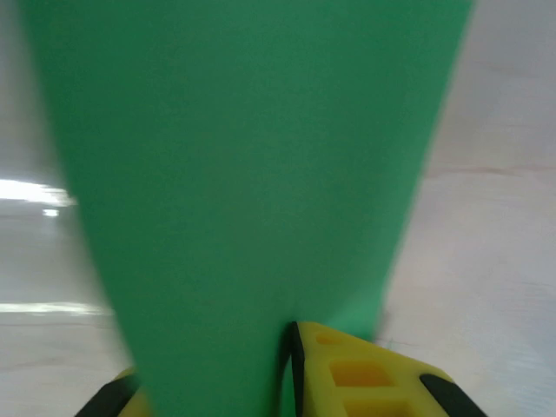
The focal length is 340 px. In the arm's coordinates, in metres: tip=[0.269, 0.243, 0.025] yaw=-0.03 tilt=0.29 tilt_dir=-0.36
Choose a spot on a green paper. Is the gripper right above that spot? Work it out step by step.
Green paper: pixel (241, 141)
Where the gripper would land: (265, 299)
Error right in the picture ≈ -0.005 m
Error up in the picture ≈ 0.052 m
Picture right, in the arm's axes = (cos(yaw), sin(yaw)) = (cos(-0.03), sin(-0.03)) = (1.000, -0.030)
Picture up, in the arm's axes = (-sin(yaw), cos(yaw)) = (0.030, 1.000)
Move = error right × picture right + error up × picture up = -0.005 × (1.000, -0.030) + 0.052 × (0.030, 1.000) = (-0.003, 0.052) m
Goal = tip + move = (0.269, 0.243) + (-0.003, 0.052) = (0.266, 0.295) m
Distance to move = √((-0.003)² + 0.052²) = 0.052 m
Lined up (within 0.02 m)? 0.052 ≥ 0.02, so no
